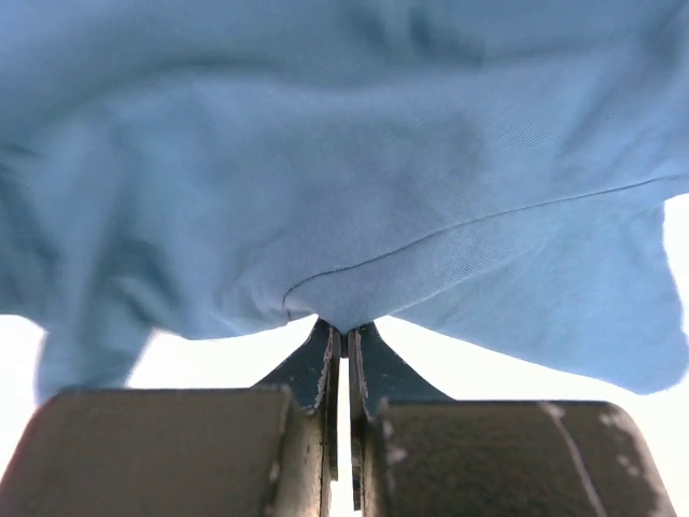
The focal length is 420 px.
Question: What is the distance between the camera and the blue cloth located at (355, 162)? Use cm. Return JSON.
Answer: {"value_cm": 15}

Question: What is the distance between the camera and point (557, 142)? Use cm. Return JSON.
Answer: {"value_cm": 14}

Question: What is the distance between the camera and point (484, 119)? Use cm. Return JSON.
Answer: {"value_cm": 14}

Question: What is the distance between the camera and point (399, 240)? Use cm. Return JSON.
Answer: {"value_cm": 15}

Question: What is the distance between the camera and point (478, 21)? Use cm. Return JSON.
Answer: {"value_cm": 14}

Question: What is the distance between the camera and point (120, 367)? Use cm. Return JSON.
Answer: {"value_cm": 20}

